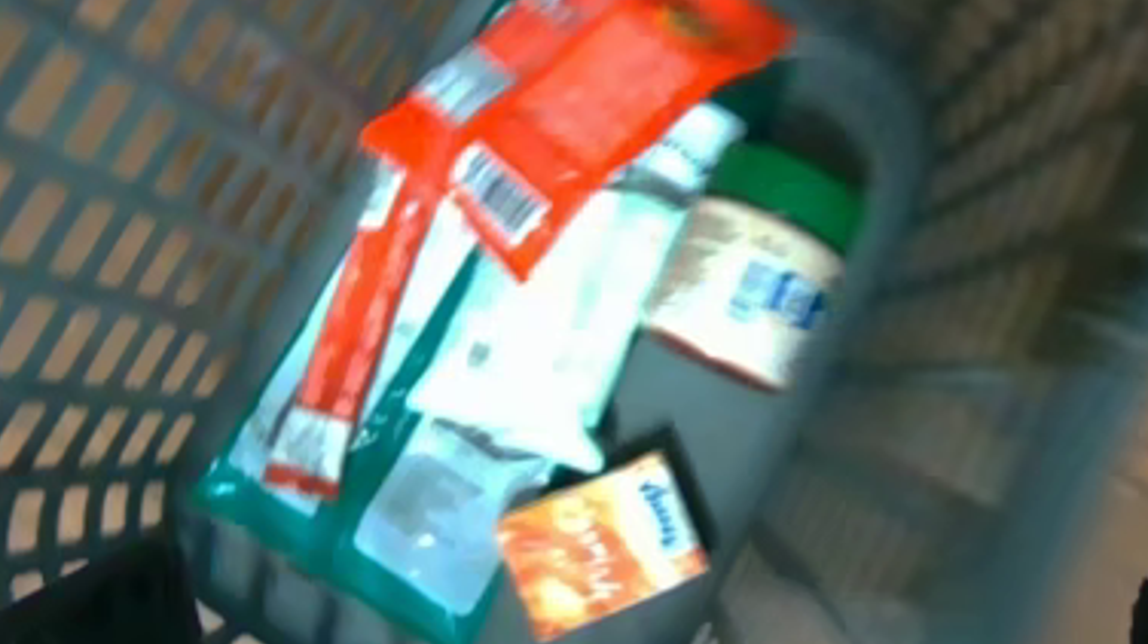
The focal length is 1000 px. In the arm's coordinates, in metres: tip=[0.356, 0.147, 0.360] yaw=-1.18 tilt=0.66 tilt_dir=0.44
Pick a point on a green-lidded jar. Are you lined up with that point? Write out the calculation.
Green-lidded jar: pixel (734, 309)
Spot straight below the gripper: (686, 485)
Error right in the picture ~ 0.019 m
Error up in the picture ~ 0.067 m
Picture right, in the arm's axes = (cos(yaw), sin(yaw)) = (cos(-1.18), sin(-1.18)) = (0.381, -0.925)
Picture up, in the arm's axes = (-sin(yaw), cos(yaw)) = (0.925, 0.381)
Move = error right * picture right + error up * picture up = 0.019 * (0.381, -0.925) + 0.067 * (0.925, 0.381) = (0.069, 0.008) m
Goal = tip + move = (0.356, 0.147) + (0.069, 0.008) = (0.425, 0.155) m
Length of the move = sqrt(0.069**2 + 0.008**2) = 0.069 m
Lined up (within 0.02 m)? 0.069 >= 0.02, so no
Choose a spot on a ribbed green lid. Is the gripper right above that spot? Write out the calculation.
Ribbed green lid: pixel (761, 178)
Spot straight below the gripper: (686, 485)
Error right in the picture ~ 0.030 m
Error up in the picture ~ 0.118 m
Picture right, in the arm's axes = (cos(yaw), sin(yaw)) = (cos(-1.18), sin(-1.18)) = (0.381, -0.925)
Picture up, in the arm's axes = (-sin(yaw), cos(yaw)) = (0.925, 0.381)
Move = error right * picture right + error up * picture up = 0.030 * (0.381, -0.925) + 0.118 * (0.925, 0.381) = (0.121, 0.017) m
Goal = tip + move = (0.356, 0.147) + (0.121, 0.017) = (0.477, 0.164) m
Length of the move = sqrt(0.121**2 + 0.017**2) = 0.122 m
Lined up (within 0.02 m)? 0.122 >= 0.02, so no
